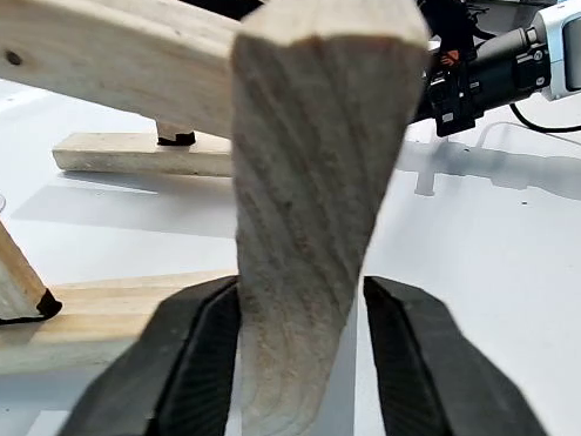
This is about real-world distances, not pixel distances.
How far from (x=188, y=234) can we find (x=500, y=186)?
23.3cm

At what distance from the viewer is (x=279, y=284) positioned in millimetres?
83

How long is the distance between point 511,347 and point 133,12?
7.60 inches

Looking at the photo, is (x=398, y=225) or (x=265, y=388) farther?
(x=398, y=225)

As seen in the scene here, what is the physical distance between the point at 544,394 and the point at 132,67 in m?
0.19

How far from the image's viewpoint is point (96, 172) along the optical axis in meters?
0.31

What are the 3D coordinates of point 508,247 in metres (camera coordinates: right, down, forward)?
(0.134, 0.018, 0.215)

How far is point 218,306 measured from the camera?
78mm

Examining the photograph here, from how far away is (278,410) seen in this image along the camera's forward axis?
0.350 feet

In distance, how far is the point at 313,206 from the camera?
0.07 metres

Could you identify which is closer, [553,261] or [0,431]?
[0,431]

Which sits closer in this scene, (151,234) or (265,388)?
(265,388)

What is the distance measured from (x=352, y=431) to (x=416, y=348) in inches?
3.58

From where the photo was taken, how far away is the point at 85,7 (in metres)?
0.10

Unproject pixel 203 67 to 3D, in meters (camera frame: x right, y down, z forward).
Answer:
(-0.025, -0.043, 0.110)

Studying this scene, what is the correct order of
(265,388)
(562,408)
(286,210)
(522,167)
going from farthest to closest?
(522,167) > (562,408) > (265,388) > (286,210)

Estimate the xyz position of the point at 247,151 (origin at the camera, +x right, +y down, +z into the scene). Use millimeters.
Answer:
(-8, -13, 70)

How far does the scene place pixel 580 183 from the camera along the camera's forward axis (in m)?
0.27

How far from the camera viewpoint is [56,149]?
1.003 feet

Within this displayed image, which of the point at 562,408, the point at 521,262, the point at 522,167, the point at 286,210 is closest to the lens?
the point at 286,210

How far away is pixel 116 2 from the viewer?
10.6 centimetres

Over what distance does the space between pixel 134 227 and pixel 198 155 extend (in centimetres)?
8.0

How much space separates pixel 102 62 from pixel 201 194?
17.3 centimetres
